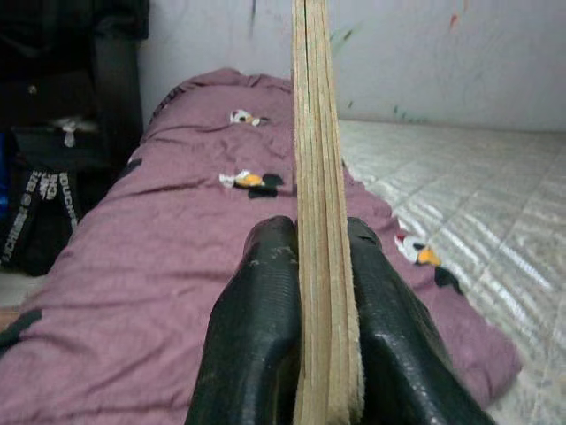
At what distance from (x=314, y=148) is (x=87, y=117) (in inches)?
40.50

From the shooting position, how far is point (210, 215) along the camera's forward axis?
55.3 cm

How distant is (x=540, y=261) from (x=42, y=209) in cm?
106.1

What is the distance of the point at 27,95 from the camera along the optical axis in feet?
2.904

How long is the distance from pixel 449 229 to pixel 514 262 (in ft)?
0.360

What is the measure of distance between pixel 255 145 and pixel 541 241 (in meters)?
0.593

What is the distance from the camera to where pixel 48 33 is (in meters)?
0.817

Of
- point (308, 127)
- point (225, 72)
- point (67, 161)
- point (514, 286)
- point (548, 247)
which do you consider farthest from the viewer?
point (225, 72)

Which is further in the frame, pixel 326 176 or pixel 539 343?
pixel 539 343

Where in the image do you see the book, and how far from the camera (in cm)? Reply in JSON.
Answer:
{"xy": [317, 204], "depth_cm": 7.5}

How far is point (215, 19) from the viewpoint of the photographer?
118.0 cm

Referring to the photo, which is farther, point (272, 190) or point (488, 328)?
point (272, 190)

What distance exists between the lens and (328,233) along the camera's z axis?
0.070m

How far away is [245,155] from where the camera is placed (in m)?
0.788

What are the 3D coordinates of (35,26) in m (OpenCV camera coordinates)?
(-0.557, -0.416, 0.810)

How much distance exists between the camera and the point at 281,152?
32.67 inches

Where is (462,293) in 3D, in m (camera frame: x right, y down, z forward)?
(0.219, 0.100, 0.445)

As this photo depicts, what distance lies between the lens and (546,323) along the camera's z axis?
42.1 centimetres
